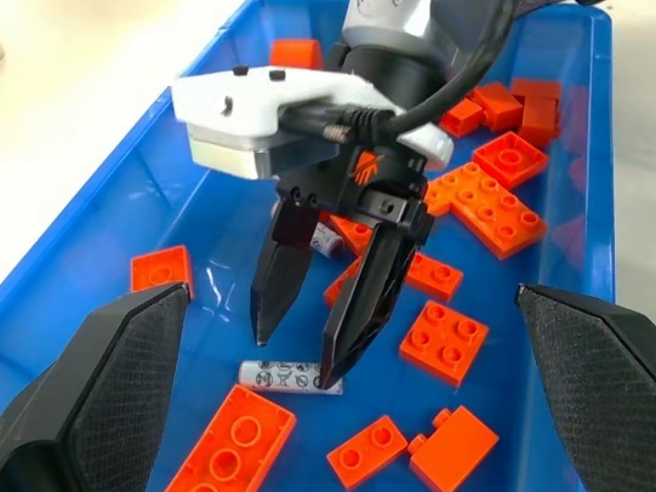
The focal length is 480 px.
the spot at (479,148) vs the spot at (403,459) farther: The spot at (479,148)
the spot at (344,372) depth value: 19cm
larger camera distance the spot at (26,67) or the spot at (272,256): The spot at (26,67)
the spot at (32,354) distance from viewpoint: 20cm
the spot at (256,394) camera range: 21cm
